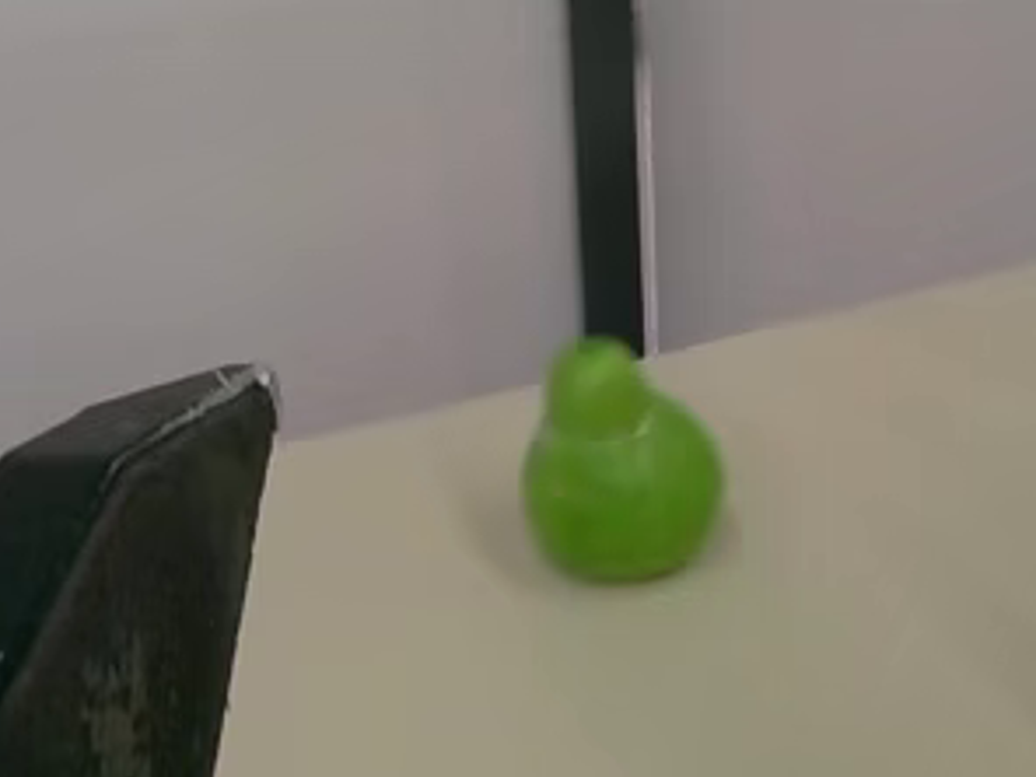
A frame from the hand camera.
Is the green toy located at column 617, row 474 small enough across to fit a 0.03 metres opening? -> No.
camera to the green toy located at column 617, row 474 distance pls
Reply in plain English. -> The range from the camera to the green toy located at column 617, row 474 is 0.490 metres.
